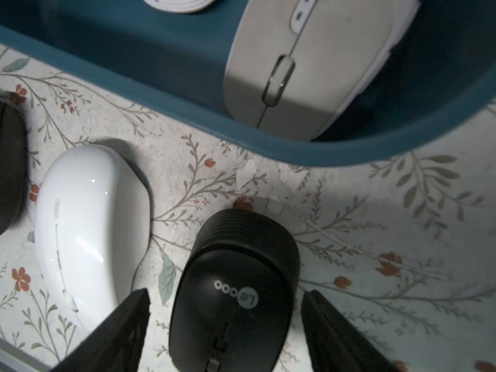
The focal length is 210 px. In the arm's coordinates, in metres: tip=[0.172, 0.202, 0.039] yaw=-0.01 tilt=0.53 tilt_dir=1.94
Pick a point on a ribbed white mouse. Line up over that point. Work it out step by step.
Ribbed white mouse: pixel (92, 203)
Spot straight below the gripper: (228, 301)
Offset right in the picture ≈ -0.079 m
Offset up in the picture ≈ 0.039 m
Picture right, in the arm's axes = (cos(yaw), sin(yaw)) = (cos(-0.01), sin(-0.01)) = (1.000, -0.010)
Picture up, in the arm's axes = (-sin(yaw), cos(yaw)) = (0.010, 1.000)
Move = offset right × picture right + offset up × picture up = -0.079 × (1.000, -0.010) + 0.039 × (0.010, 1.000) = (-0.079, 0.040) m
New position = tip + move = (0.172, 0.202) + (-0.079, 0.040) = (0.093, 0.242) m
Distance to move = √((-0.079)² + 0.040²) = 0.089 m
Lined up to begin with (within 0.02 m)? 0.089 ≥ 0.02, so no
